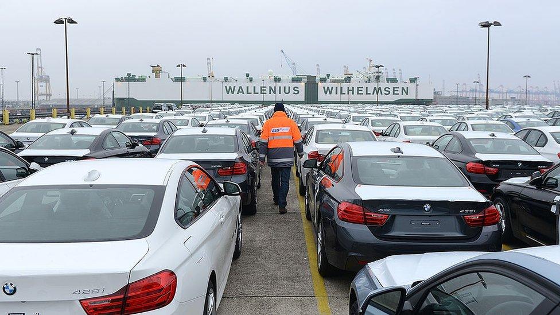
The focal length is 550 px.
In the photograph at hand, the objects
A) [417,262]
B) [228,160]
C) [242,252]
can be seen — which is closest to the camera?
[417,262]

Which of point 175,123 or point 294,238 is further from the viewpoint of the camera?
point 175,123

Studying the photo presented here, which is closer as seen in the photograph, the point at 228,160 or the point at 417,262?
the point at 417,262

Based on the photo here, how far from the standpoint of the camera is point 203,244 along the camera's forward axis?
400cm

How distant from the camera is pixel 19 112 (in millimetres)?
57625

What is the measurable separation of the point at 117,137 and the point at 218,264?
29.9 ft

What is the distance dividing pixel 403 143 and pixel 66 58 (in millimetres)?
40106

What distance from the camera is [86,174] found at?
4242 millimetres

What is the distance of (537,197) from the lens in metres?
6.28

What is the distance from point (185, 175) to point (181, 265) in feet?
4.54

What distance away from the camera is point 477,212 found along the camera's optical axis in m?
5.10

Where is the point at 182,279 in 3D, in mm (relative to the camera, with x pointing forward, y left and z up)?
(3295, 582, -723)

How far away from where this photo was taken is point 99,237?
3441 mm

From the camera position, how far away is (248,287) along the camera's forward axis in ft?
18.5

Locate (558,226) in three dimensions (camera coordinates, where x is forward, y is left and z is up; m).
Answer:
(5.55, -2.79, -0.69)

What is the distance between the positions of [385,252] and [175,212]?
2.08 metres

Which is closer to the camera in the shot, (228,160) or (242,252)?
(242,252)

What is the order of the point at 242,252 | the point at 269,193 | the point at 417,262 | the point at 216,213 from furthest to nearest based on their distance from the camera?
the point at 269,193
the point at 242,252
the point at 216,213
the point at 417,262

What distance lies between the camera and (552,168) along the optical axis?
6.39 metres

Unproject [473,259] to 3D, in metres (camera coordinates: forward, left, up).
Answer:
(2.45, -0.85, -0.45)

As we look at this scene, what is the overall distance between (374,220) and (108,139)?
8.35 metres

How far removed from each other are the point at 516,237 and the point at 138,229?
17.4 ft

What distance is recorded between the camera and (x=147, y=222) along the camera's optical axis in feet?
11.9
